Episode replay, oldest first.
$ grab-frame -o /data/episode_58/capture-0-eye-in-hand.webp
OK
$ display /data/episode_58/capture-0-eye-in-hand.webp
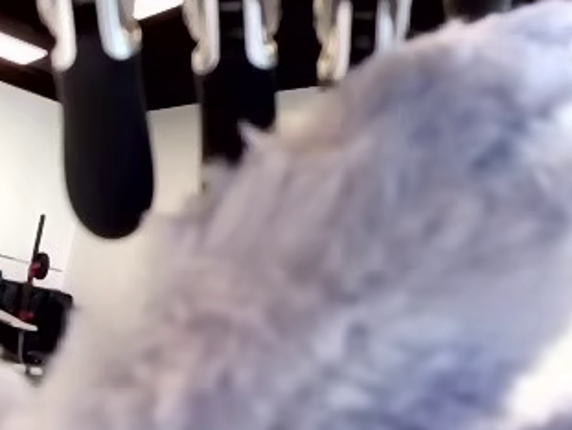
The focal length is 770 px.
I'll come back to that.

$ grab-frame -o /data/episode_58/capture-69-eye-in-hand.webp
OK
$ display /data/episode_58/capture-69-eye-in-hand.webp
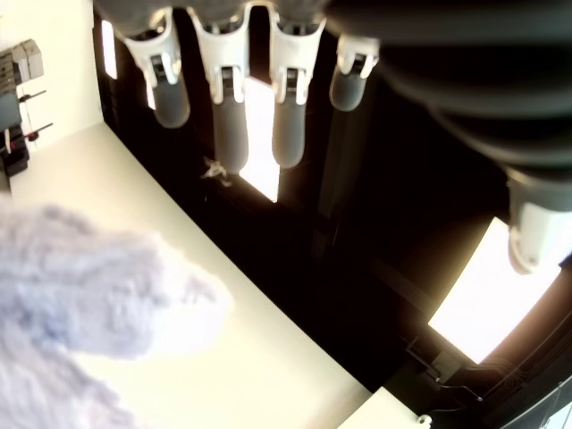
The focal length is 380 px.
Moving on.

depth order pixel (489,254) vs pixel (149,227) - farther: pixel (149,227)
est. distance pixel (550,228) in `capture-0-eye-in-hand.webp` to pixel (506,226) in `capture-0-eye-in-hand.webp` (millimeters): 4
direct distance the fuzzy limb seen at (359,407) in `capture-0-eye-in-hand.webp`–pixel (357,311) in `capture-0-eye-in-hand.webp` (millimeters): 8
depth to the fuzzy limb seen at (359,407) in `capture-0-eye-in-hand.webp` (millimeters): 61
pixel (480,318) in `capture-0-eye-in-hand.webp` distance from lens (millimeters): 65
